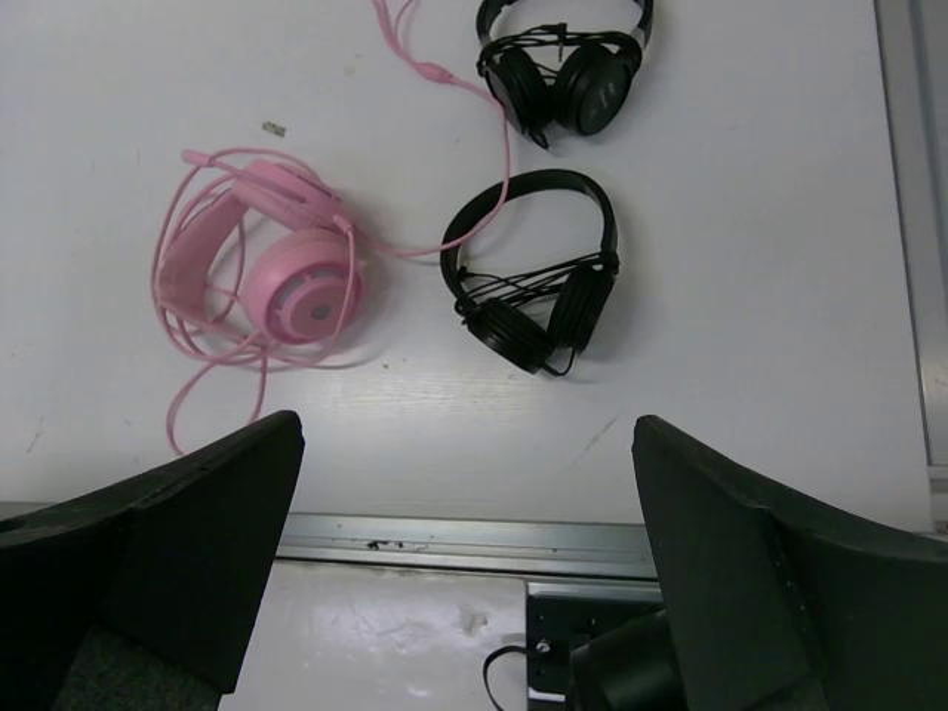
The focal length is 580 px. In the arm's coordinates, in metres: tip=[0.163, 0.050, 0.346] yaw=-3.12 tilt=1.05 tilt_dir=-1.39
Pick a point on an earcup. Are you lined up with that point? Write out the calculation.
Earcup: pixel (294, 288)
Spot straight below the gripper: (599, 439)
Error right in the picture: about -0.226 m
Error up in the picture: about 0.118 m
Picture right, in the arm's axes = (cos(yaw), sin(yaw)) = (cos(-3.12), sin(-3.12)) = (-1.000, -0.022)
Picture up, in the arm's axes = (-sin(yaw), cos(yaw)) = (0.022, -1.000)
Move = error right * picture right + error up * picture up = -0.226 * (-1.000, -0.022) + 0.118 * (0.022, -1.000) = (0.229, -0.113) m
Goal = tip + move = (0.163, 0.050) + (0.229, -0.113) = (0.392, -0.063) m
Distance to move = sqrt(0.229^2 + (-0.113)^2) = 0.255 m
Lined up (within 0.02 m)? 0.255 >= 0.02, so no
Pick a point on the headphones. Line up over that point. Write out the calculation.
Headphones: pixel (581, 97)
Spot straight below the gripper: (599, 439)
Error right in the picture: about 0.001 m
Error up in the picture: about 0.263 m
Picture right, in the arm's axes = (cos(yaw), sin(yaw)) = (cos(-3.12), sin(-3.12)) = (-1.000, -0.022)
Picture up, in the arm's axes = (-sin(yaw), cos(yaw)) = (0.022, -1.000)
Move = error right * picture right + error up * picture up = 0.001 * (-1.000, -0.022) + 0.263 * (0.022, -1.000) = (0.005, -0.263) m
Goal = tip + move = (0.163, 0.050) + (0.005, -0.263) = (0.168, -0.213) m
Distance to move = sqrt(0.005^2 + (-0.263)^2) = 0.263 m
Lined up already (within 0.02 m)? 0.263 >= 0.02, so no
